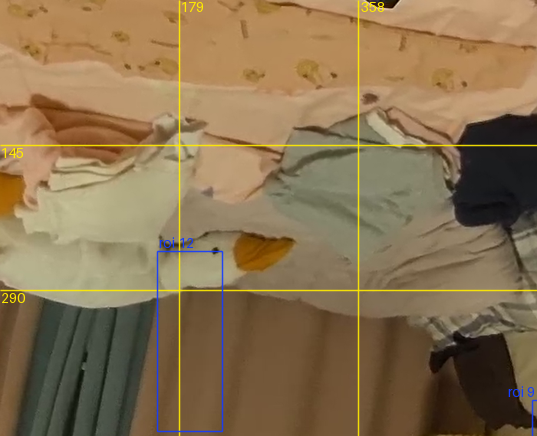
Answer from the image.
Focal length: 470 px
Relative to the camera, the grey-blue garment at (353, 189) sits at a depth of 728 millimeters.
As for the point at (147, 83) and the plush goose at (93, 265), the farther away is the plush goose at (93, 265).
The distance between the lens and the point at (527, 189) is 646 millimeters.
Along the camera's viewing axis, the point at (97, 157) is 635 millimeters out.
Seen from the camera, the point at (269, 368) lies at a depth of 1525 millimeters.
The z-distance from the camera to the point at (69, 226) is 703 millimeters.
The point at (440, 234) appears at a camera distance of 914 millimeters.
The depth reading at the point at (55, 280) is 971 millimeters.
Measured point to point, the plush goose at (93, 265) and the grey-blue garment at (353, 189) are 582 millimeters apart.
